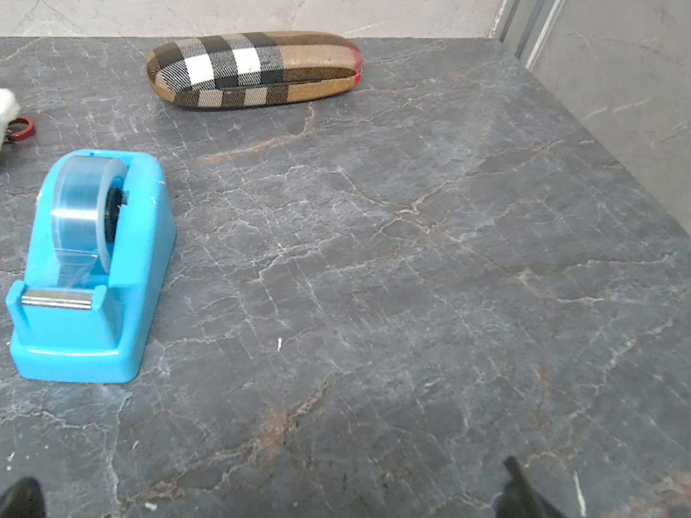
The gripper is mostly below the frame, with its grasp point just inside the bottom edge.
(1) On which side, left or right, of the fingers is the blue tape dispenser at [90, 269]?
Solution: Left
(2) The blue tape dispenser at [90, 269]: still ahead of the fingertips after they advance 6 cm in the direction they face?
Solution: Yes
